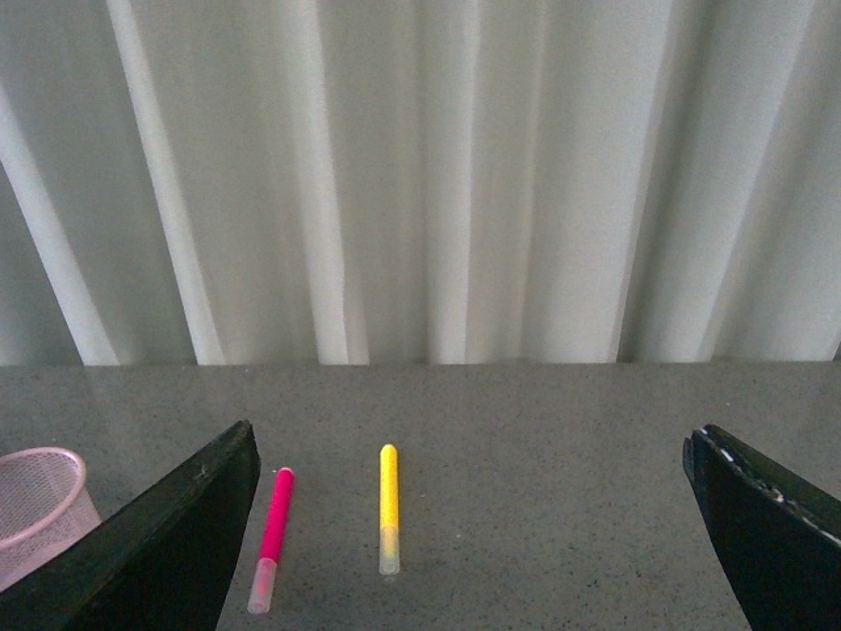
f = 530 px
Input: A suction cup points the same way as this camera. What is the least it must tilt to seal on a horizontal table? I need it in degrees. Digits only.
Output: 63
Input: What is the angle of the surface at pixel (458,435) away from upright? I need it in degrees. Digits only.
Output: 90
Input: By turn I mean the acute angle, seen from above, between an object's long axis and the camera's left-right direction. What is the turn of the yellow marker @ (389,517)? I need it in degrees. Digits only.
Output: 87
